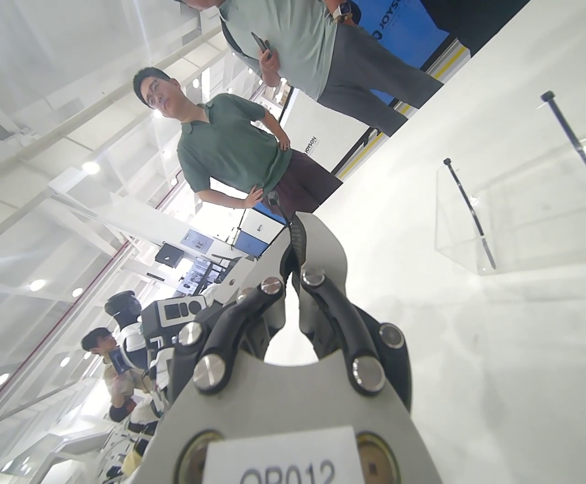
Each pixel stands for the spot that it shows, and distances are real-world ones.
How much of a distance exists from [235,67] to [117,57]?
81.54 inches

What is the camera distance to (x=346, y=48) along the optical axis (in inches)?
33.01

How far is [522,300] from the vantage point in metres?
0.13

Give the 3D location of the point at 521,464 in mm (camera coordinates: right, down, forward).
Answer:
(113, 119, 100)

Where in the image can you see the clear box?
(504,216)

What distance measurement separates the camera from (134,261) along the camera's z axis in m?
4.13

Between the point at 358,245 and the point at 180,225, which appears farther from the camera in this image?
the point at 180,225

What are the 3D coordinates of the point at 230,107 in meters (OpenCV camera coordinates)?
(-0.317, -0.600, 0.998)

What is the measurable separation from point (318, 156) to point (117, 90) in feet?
10.21

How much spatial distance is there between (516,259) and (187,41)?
5.13 meters

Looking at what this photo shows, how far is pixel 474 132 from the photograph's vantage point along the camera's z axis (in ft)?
0.78

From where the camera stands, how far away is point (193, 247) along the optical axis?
3.46 m

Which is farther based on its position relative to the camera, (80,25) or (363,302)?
(80,25)

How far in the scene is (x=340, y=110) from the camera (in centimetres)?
108.9

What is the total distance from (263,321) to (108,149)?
4.20m

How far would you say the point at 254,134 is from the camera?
1023 mm

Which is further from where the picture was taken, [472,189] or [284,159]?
[284,159]

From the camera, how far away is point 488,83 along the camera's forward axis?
252 mm
